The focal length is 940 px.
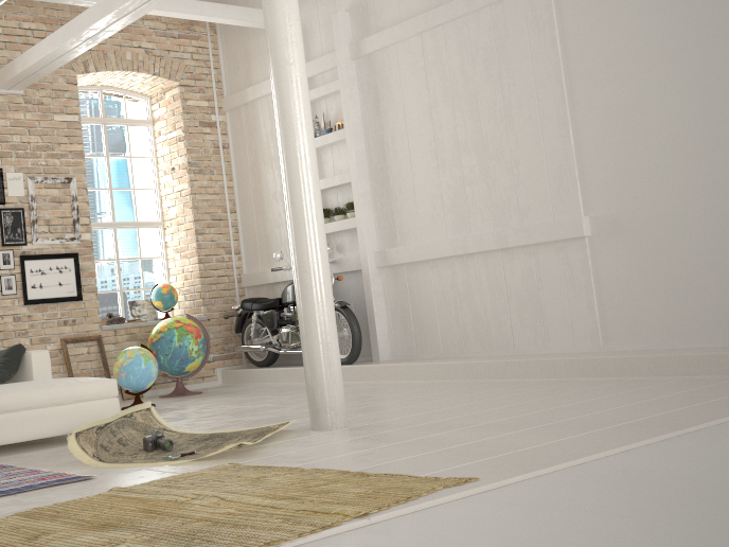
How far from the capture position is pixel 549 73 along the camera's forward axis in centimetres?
873

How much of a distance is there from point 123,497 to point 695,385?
14.1 feet

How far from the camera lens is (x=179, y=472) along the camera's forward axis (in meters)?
4.81

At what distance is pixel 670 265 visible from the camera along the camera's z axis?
320 inches

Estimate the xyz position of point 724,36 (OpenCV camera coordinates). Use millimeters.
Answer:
(2633, -1781, 7740)

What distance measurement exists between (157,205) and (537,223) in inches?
197

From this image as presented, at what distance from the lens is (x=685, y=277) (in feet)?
26.4

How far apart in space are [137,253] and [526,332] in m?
4.91

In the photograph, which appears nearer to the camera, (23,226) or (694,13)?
(694,13)

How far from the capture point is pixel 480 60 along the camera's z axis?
9.21 meters

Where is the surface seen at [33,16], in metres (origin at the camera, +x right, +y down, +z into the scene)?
(-3.64, -2.87, 9.99)

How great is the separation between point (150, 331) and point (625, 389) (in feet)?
18.2

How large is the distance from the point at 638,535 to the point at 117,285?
8.98 meters

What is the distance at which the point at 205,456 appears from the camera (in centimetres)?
506

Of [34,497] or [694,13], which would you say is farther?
[694,13]

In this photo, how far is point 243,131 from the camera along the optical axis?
11658 mm

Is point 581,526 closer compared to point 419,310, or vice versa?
point 581,526

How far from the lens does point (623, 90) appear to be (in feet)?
27.2

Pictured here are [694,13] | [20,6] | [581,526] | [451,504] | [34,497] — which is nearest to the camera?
[581,526]

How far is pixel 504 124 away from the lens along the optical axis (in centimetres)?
906

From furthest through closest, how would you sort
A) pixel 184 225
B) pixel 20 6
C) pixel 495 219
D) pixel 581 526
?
pixel 184 225, pixel 20 6, pixel 495 219, pixel 581 526

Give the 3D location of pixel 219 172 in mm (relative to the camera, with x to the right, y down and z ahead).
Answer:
(-1780, -1261, 11657)

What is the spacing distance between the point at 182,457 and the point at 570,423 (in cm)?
214
